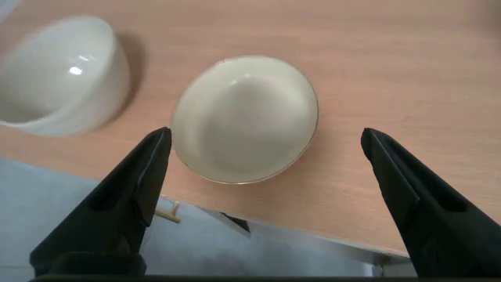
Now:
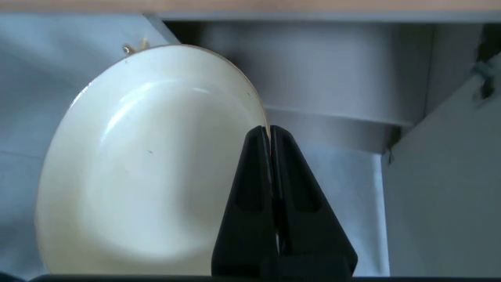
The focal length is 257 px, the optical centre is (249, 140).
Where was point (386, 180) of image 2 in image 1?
out of view
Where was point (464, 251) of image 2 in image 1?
out of view
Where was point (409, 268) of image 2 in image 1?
out of view
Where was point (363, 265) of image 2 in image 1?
out of view
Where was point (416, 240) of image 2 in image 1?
out of view
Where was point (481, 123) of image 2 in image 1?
out of view
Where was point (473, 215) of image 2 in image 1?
out of view
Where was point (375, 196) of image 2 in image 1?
out of view
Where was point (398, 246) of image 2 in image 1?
out of view
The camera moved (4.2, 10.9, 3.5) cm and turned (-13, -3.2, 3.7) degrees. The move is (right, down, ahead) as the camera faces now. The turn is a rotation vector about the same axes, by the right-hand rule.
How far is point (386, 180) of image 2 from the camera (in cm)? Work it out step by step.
In image 1: out of view, so can't triangulate
Estimated depth ≈ 71.0 cm
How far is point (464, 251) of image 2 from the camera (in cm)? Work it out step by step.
In image 1: out of view, so can't triangulate
Estimated depth ≈ 32.5 cm
